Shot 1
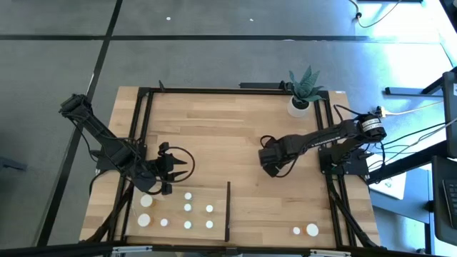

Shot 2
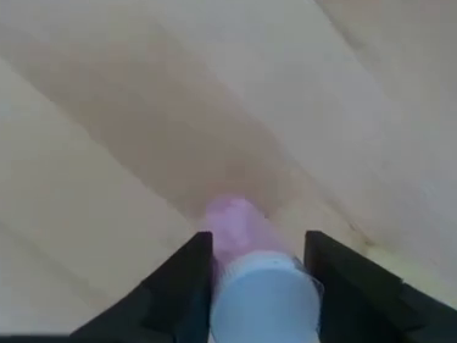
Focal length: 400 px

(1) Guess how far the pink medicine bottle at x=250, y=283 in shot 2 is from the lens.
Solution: 8.7 cm
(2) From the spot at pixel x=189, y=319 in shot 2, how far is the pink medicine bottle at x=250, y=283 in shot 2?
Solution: 2.5 cm
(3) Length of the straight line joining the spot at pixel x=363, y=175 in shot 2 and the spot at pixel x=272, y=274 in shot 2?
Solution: 9.9 cm
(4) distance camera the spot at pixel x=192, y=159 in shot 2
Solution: 15.7 cm
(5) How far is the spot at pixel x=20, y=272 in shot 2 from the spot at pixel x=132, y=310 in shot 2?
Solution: 11.5 cm
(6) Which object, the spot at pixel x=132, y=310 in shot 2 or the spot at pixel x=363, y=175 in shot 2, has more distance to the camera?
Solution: the spot at pixel x=363, y=175 in shot 2
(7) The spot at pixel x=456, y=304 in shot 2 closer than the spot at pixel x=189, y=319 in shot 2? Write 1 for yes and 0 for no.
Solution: 0
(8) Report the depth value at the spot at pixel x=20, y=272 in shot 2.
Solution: 15.4 cm
